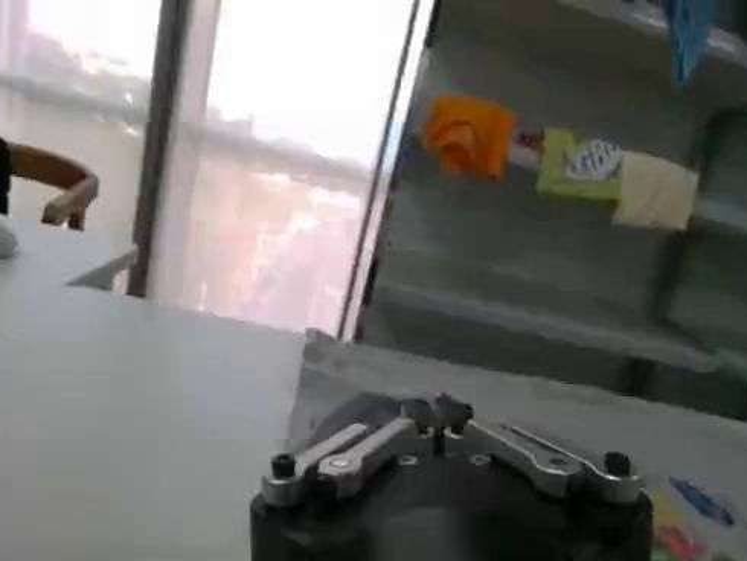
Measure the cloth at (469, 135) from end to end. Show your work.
Real span ≈ 18.6 cm
Opposite edges: (424, 125), (508, 144)
Span in pixels = sqrt((508 - 424)^2 + (144 - 125)^2) = 86 px
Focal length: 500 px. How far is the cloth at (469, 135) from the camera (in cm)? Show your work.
Depth = focal length * real span / span in pixels = 500 * 18.6 / 86 = 108.1 cm
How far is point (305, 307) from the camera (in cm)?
173.2
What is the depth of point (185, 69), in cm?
155.1
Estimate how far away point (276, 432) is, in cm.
37.5
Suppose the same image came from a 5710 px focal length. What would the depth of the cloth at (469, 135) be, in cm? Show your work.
Depth = focal length * real span / span in pixels = 5710 * 18.6 / 86 = 1235.0 cm
